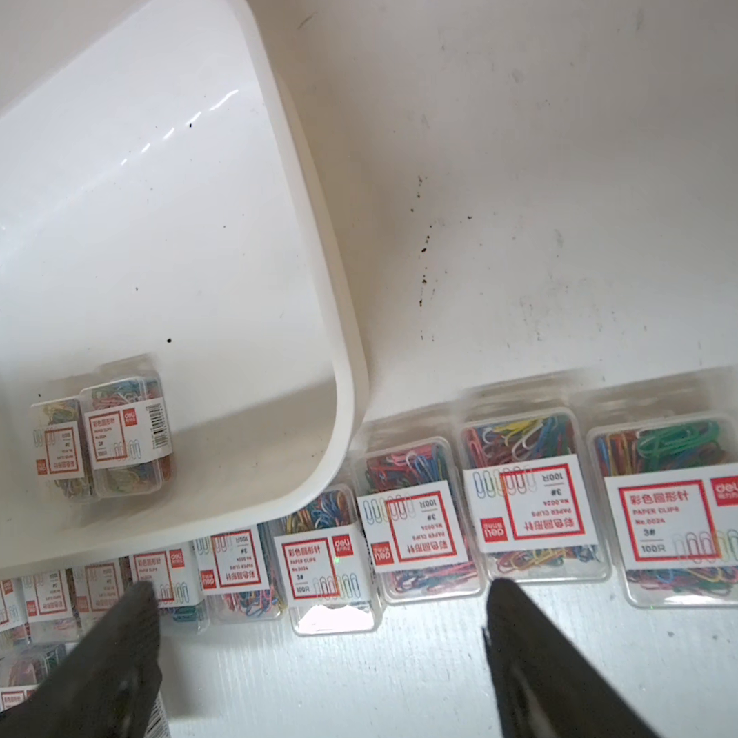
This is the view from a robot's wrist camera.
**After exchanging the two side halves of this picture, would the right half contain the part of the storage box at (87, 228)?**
Yes

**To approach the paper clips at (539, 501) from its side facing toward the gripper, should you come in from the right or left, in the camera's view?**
Left

